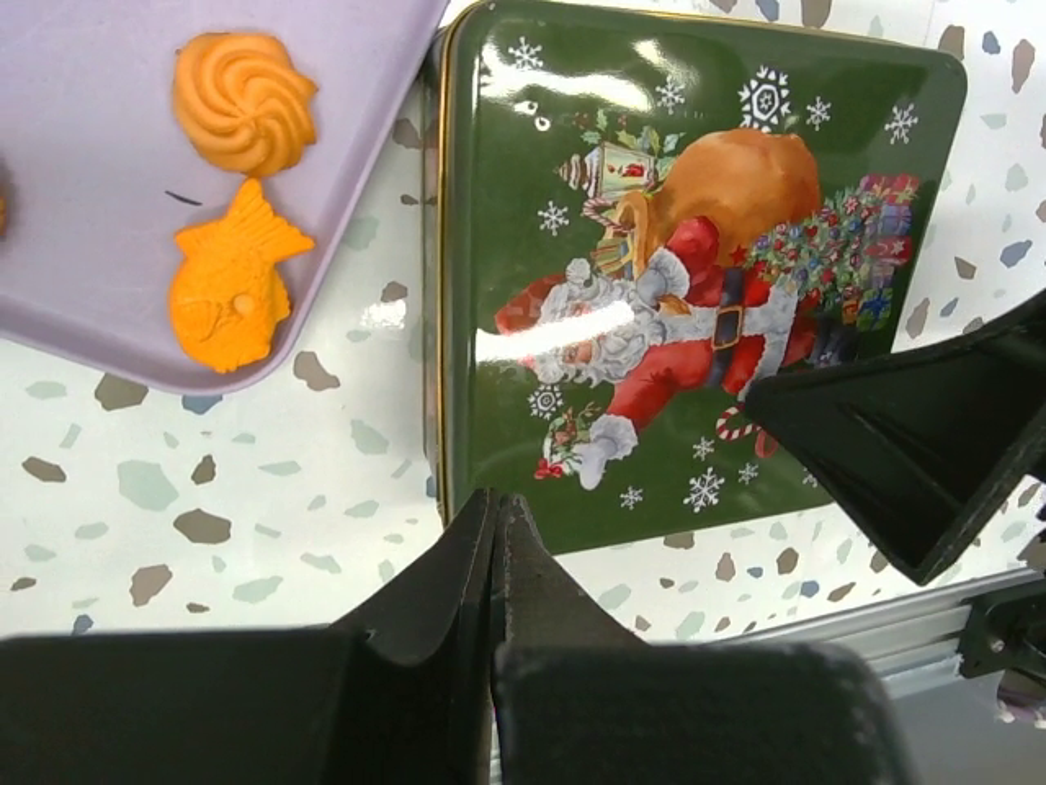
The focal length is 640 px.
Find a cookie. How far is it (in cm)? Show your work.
Position in the image: (242, 107)
Edge pixels: (172, 104), (312, 104)
Apparent size = 312 - 172 = 140 px
Actual size ≈ 4.0 cm
Depth = focal length · actual size / apparent size = 640 · 4.0 / 140 = 18.3 cm
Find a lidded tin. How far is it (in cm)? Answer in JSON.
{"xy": [687, 246], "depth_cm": 19.1}
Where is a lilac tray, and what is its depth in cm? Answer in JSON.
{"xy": [98, 197], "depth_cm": 19.6}
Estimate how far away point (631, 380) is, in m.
0.20
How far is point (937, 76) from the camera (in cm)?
19.6
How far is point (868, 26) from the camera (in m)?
0.24
